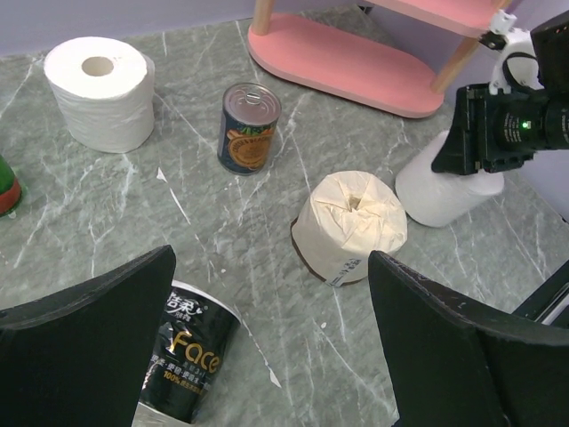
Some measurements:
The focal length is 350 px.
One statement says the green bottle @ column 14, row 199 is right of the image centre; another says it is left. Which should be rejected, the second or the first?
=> the first
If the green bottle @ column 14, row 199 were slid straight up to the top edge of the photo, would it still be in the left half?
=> yes
